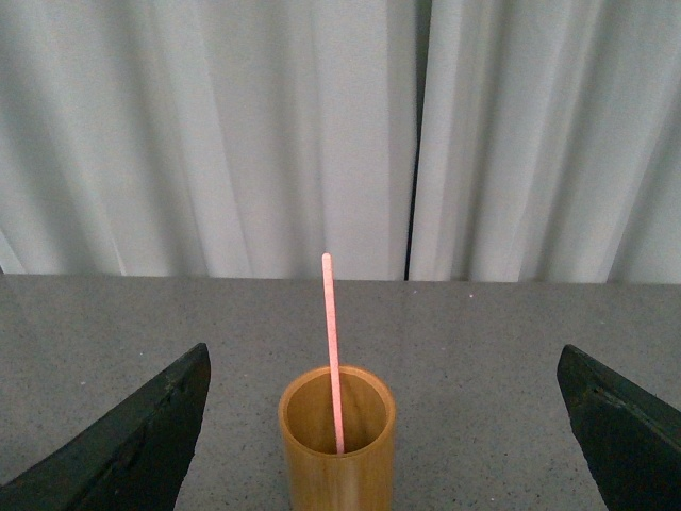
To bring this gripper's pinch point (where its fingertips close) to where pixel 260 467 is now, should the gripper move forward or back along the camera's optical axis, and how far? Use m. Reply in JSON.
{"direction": "forward", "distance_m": 0.289}

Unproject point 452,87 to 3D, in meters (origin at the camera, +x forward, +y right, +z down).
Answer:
(0.506, 0.134, -0.207)

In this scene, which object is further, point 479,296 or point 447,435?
point 479,296

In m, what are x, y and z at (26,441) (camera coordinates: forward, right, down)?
(0.423, -0.317, 0.182)

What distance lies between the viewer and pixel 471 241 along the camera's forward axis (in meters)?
0.665

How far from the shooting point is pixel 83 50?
0.516 meters

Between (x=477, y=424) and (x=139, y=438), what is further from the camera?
(x=477, y=424)

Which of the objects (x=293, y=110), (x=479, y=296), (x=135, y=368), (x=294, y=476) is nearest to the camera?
(x=294, y=476)

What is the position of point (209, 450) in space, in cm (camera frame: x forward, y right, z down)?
(40.7, -12.8, 18.4)

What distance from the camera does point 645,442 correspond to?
0.244 ft

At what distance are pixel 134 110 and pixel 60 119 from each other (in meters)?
0.126

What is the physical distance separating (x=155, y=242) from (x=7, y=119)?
0.843ft

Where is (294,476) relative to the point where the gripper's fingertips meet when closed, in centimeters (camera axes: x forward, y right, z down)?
(18.2, -3.9, 12.2)

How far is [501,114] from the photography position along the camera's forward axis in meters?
0.554

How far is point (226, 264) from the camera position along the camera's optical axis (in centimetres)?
68.3

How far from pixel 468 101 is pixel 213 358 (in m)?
0.454

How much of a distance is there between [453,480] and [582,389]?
33.4cm

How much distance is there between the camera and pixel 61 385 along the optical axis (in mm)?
486

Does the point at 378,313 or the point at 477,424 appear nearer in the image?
the point at 477,424

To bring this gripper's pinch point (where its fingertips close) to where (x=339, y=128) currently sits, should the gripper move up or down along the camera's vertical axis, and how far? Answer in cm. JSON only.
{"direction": "up", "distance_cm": 19.4}

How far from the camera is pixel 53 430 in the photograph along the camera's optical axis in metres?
0.433

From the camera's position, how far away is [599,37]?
0.510m

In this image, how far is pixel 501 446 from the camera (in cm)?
40.3

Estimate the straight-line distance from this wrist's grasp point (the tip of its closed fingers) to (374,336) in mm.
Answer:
456

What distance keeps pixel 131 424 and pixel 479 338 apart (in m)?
0.523

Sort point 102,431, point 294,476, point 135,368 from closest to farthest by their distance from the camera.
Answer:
point 102,431, point 294,476, point 135,368

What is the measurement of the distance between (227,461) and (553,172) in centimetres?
55.2
